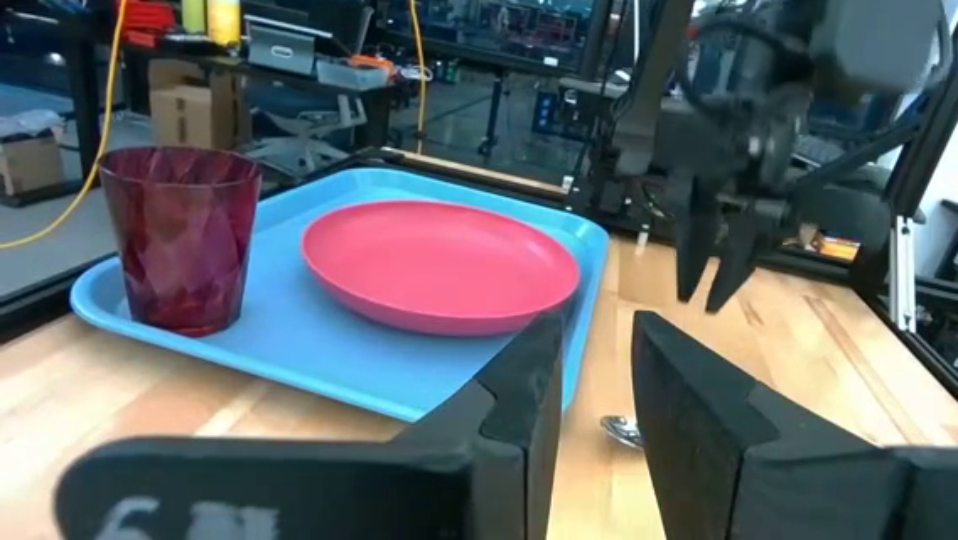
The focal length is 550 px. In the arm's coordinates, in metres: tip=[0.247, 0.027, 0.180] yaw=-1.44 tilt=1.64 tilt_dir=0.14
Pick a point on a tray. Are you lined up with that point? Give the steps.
Tray: pixel (301, 343)
Spot straight below the gripper: below the image
Gap right in the image ≈ -0.156 m
Gap up in the image ≈ 0.264 m
Image right, in the arm's axes = (cos(yaw), sin(yaw)) = (cos(-1.44), sin(-1.44)) = (0.130, -0.991)
Image up, in the arm's axes = (-sin(yaw), cos(yaw)) = (0.991, 0.130)
Move = gap right × image right + gap up × image up = -0.156 × (0.130, -0.991) + 0.264 × (0.991, 0.130) = (0.241, 0.189) m
Target = tip + move = (0.247, 0.027) + (0.241, 0.189) = (0.488, 0.216) m
Distance to move = √(0.241² + 0.189²) = 0.306 m
Lined up (within 0.02 m)? 0.306 ≥ 0.02, so no
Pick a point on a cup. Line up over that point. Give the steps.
Cup: pixel (181, 191)
Spot straight below the gripper: below the image
Gap right in the image ≈ -0.226 m
Gap up in the image ≈ 0.228 m
Image right, in the arm's axes = (cos(yaw), sin(yaw)) = (cos(-1.44), sin(-1.44)) = (0.130, -0.991)
Image up, in the arm's axes = (-sin(yaw), cos(yaw)) = (0.991, 0.130)
Move = gap right × image right + gap up × image up = -0.226 × (0.130, -0.991) + 0.228 × (0.991, 0.130) = (0.197, 0.254) m
Target = tip + move = (0.247, 0.027) + (0.197, 0.254) = (0.444, 0.281) m
Distance to move = √(0.197² + 0.254²) = 0.321 m
Lined up to begin with (within 0.02 m)? 0.321 ≥ 0.02, so no
